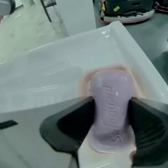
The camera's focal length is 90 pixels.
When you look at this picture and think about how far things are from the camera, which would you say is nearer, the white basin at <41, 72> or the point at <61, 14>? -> the white basin at <41, 72>
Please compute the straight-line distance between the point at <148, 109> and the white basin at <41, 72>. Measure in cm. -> 21.3 centimeters
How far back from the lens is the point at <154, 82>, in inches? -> 4.4 inches
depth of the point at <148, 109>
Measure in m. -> 0.065 meters
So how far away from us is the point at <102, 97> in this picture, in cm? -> 10.0 centimeters
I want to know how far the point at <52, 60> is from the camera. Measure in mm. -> 205 millimeters
